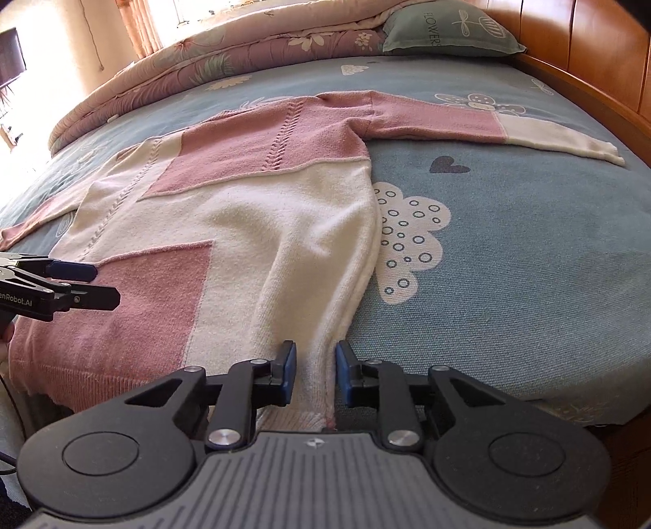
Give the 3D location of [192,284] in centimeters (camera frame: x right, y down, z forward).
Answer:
(-9.5, 0.3, 22.2)

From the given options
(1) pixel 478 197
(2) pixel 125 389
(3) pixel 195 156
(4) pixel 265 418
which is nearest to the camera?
(4) pixel 265 418

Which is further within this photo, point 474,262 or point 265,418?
point 474,262

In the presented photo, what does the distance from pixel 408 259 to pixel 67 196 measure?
61.3 cm

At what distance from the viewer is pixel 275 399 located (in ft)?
0.318

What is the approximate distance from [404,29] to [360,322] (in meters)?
0.884

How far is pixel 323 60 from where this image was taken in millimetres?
758

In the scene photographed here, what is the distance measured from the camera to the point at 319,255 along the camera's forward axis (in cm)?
20.6

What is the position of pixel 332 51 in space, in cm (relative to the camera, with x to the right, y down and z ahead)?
(5.4, -73.3, 77.5)

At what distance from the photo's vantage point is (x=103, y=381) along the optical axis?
18.0 centimetres

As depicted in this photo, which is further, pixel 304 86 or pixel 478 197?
pixel 304 86

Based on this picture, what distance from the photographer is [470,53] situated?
625 millimetres

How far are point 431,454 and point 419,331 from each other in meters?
0.126

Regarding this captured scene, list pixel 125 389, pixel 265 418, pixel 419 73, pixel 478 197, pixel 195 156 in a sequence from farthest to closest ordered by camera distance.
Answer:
pixel 419 73 → pixel 195 156 → pixel 478 197 → pixel 125 389 → pixel 265 418

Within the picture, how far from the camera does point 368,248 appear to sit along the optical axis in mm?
210

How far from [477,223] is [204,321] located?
219 mm

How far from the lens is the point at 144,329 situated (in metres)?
0.199

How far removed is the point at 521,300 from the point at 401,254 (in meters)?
0.092

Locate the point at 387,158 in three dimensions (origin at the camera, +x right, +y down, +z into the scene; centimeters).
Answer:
(7.6, -12.9, 29.7)

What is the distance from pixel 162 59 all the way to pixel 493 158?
3.840 ft

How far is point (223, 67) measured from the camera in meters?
0.835

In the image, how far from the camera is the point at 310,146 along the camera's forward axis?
307 millimetres

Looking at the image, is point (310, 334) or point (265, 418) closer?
point (265, 418)
